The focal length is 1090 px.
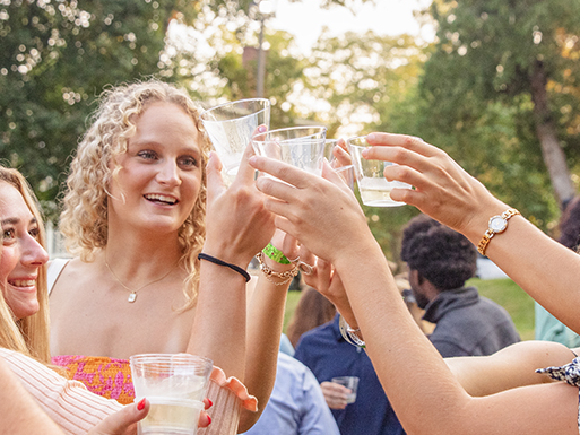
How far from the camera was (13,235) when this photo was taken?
2920 mm

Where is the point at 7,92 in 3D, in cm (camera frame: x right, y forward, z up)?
(-579, 2257, 256)

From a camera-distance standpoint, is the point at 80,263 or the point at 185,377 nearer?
the point at 185,377

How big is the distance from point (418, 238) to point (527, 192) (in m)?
25.2

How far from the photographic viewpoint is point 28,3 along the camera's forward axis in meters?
23.0

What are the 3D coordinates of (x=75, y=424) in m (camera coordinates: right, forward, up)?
(-0.44, 2.20, -0.42)

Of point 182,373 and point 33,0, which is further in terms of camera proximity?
point 33,0

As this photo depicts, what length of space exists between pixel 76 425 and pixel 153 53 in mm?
21648

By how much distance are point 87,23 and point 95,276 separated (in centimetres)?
2043

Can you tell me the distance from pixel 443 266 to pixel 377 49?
3380 centimetres

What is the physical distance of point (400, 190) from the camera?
7.74 ft

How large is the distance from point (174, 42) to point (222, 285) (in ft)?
74.2

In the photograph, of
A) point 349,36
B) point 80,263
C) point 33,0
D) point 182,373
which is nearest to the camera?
point 182,373

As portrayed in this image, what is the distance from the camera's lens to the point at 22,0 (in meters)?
23.0

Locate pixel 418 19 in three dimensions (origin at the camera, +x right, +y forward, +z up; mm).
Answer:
(3660, 30973, 5582)

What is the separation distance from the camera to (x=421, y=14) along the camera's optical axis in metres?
30.7

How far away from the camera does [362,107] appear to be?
3902 cm

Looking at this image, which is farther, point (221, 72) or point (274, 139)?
point (221, 72)

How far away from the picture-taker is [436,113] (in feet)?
95.9

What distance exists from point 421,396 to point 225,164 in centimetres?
90

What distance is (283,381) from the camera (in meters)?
5.38

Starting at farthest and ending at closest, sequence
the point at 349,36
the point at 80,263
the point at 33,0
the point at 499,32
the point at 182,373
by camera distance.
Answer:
the point at 349,36 > the point at 499,32 > the point at 33,0 > the point at 80,263 > the point at 182,373

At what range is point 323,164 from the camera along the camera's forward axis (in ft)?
7.78
